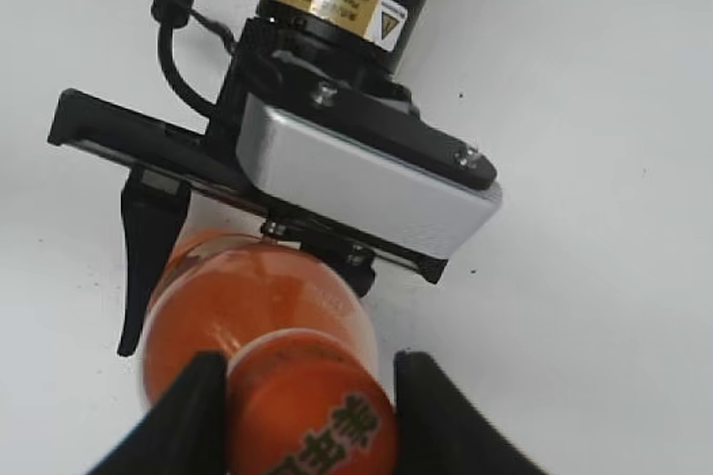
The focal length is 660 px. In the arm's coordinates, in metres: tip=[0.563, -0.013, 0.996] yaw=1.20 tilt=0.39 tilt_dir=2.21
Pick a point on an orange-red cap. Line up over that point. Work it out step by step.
Orange-red cap: pixel (315, 451)
Where the gripper would land: (312, 403)
Gap right in the image ≈ -0.003 m
Gap up in the image ≈ -0.002 m
Image right, in the arm's axes = (cos(yaw), sin(yaw)) = (cos(1.20), sin(1.20)) = (0.362, 0.932)
Image up, in the arm's axes = (-sin(yaw), cos(yaw)) = (-0.932, 0.362)
Move = gap right × image right + gap up × image up = -0.003 × (0.362, 0.932) + (-0.002) × (-0.932, 0.362) = (0.001, -0.004) m
Goal = tip + move = (0.563, -0.013) + (0.001, -0.004) = (0.564, -0.017) m
Length of the move = √(0.001² + (-0.004)²) = 0.004 m
Already lined up (within 0.02 m)? 0.004 < 0.02, so yes
